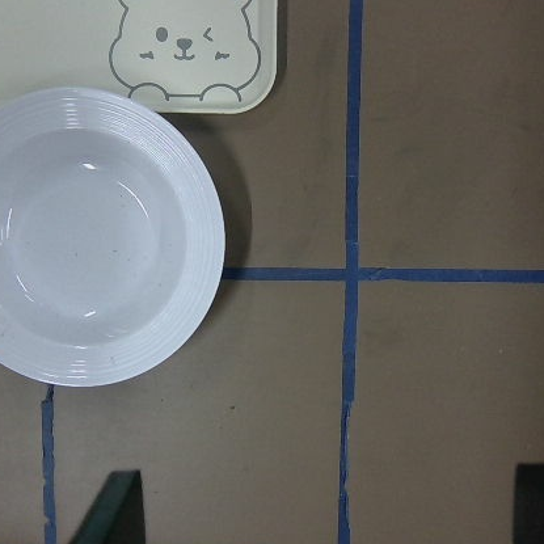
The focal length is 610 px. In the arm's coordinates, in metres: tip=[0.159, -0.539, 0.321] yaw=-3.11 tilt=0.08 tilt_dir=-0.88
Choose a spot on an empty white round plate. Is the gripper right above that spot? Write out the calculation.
Empty white round plate: pixel (77, 235)
Where the gripper would land: (315, 320)
Offset right in the image ≈ -0.186 m
Offset up in the image ≈ 0.072 m
Image right, in the arm's axes = (cos(yaw), sin(yaw)) = (cos(-3.11), sin(-3.11)) = (-1.000, -0.032)
Image up, in the arm's axes = (-sin(yaw), cos(yaw)) = (0.032, -1.000)
Move = offset right · image right + offset up · image up = -0.186 · (-1.000, -0.032) + 0.072 · (0.032, -1.000) = (0.188, -0.066) m
New position = tip + move = (0.159, -0.539) + (0.188, -0.066) = (0.347, -0.605) m
Distance to move = √(0.188² + (-0.066)²) = 0.199 m
Lined up (within 0.02 m)? 0.199 ≥ 0.02, so no
